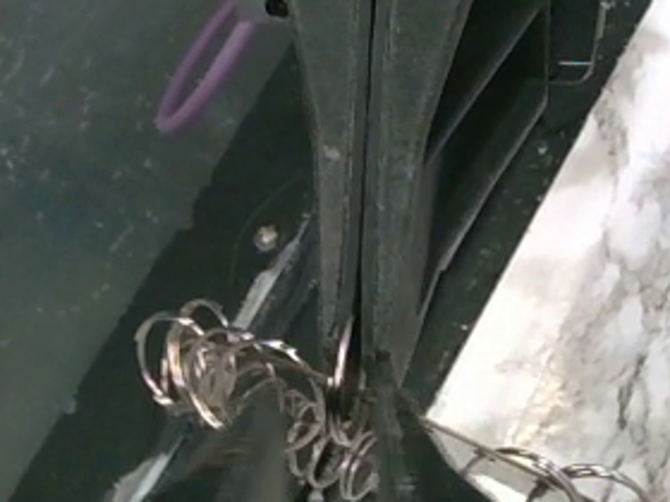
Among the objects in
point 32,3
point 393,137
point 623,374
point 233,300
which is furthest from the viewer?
point 32,3

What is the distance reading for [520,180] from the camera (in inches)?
16.11

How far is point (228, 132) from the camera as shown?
47.2cm

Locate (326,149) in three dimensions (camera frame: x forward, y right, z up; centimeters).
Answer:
(14.9, -0.1, 1.6)

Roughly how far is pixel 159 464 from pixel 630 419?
0.20m

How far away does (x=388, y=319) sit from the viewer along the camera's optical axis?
150mm

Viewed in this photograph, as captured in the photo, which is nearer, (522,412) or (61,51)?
(522,412)

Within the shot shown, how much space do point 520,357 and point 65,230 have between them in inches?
9.52

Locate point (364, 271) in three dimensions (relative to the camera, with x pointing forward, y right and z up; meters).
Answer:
(0.152, 0.005, -0.003)

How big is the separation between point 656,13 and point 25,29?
354 mm

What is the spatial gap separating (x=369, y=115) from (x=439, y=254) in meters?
0.03

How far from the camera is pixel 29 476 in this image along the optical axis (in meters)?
0.42

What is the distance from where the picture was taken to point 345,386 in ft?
0.51

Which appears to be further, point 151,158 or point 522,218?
point 151,158

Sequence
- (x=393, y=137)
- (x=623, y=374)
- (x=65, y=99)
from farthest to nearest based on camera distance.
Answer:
(x=65, y=99) > (x=623, y=374) > (x=393, y=137)

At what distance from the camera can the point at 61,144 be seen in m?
0.51

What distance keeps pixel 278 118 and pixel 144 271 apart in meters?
0.10

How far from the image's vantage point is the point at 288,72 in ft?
1.56

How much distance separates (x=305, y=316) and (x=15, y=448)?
0.15m

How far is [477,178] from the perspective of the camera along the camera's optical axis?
181 mm

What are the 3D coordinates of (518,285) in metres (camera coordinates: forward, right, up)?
(0.388, 0.076, -0.015)

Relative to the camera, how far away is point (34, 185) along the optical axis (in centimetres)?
50.1

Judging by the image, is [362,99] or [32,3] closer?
[362,99]
